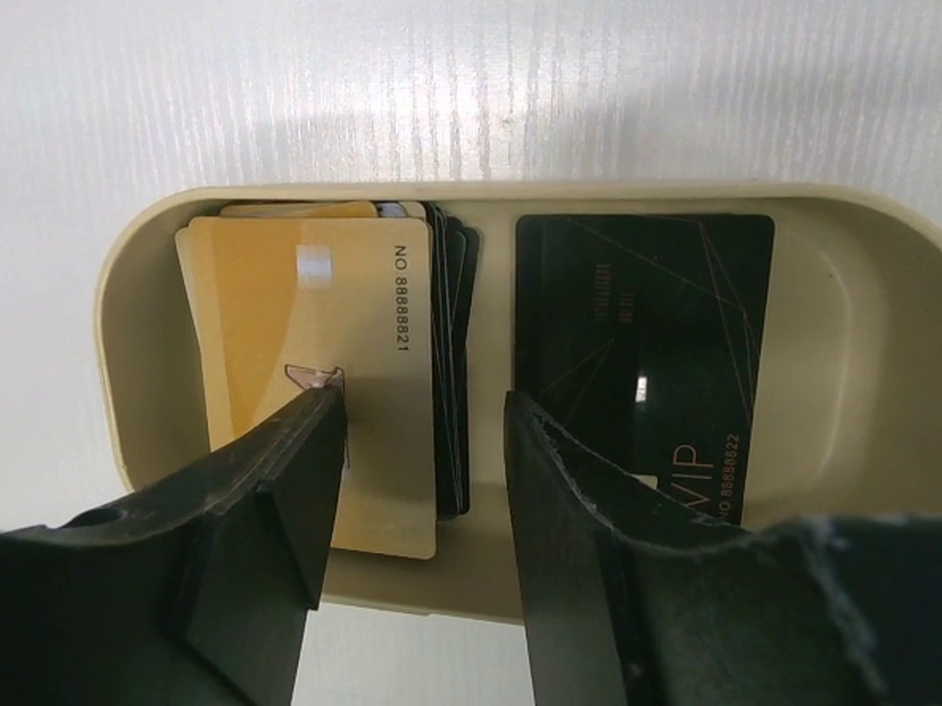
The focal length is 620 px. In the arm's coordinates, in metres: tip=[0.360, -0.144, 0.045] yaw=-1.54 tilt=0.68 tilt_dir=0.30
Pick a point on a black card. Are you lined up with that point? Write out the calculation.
Black card: at (640, 349)
Going straight down, the gripper lands at: (418, 386)
Error right in the image ≈ 0.053 m
Error up in the image ≈ 0.007 m
Image right, in the arm's axes = (cos(yaw), sin(yaw)) = (cos(-1.54), sin(-1.54)) = (0.031, -1.000)
Image up, in the arm's axes = (-sin(yaw), cos(yaw)) = (1.000, 0.031)
Move = error right · image right + error up · image up = 0.053 · (0.031, -1.000) + 0.007 · (1.000, 0.031) = (0.009, -0.053) m
Goal = tip + move = (0.360, -0.144) + (0.009, -0.053) = (0.369, -0.197) m
Length of the move = √(0.009² + (-0.053)²) = 0.054 m
Lined up (within 0.02 m)? 0.054 ≥ 0.02, so no
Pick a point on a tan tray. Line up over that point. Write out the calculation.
Tan tray: at (863, 356)
Going straight down, the gripper lands at: (418, 386)
Error right in the image ≈ 0.105 m
Error up in the image ≈ 0.009 m
Image right, in the arm's axes = (cos(yaw), sin(yaw)) = (cos(-1.54), sin(-1.54)) = (0.031, -1.000)
Image up, in the arm's axes = (-sin(yaw), cos(yaw)) = (1.000, 0.031)
Move = error right · image right + error up · image up = 0.105 · (0.031, -1.000) + 0.009 · (1.000, 0.031) = (0.012, -0.105) m
Goal = tip + move = (0.360, -0.144) + (0.012, -0.105) = (0.372, -0.249) m
Length of the move = √(0.012² + (-0.105)²) = 0.106 m
Lined up already (within 0.02 m)? 0.106 ≥ 0.02, so no
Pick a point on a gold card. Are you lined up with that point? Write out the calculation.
Gold card: at (308, 372)
Going straight down, the gripper lands at: (418, 386)
Error right in the image ≈ -0.028 m
Error up in the image ≈ 0.003 m
Image right, in the arm's axes = (cos(yaw), sin(yaw)) = (cos(-1.54), sin(-1.54)) = (0.031, -1.000)
Image up, in the arm's axes = (-sin(yaw), cos(yaw)) = (1.000, 0.031)
Move = error right · image right + error up · image up = -0.028 · (0.031, -1.000) + 0.003 · (1.000, 0.031) = (0.002, 0.028) m
Goal = tip + move = (0.360, -0.144) + (0.002, 0.028) = (0.362, -0.116) m
Length of the move = √(0.002² + 0.028²) = 0.028 m
Lined up (within 0.02 m)? 0.028 ≥ 0.02, so no
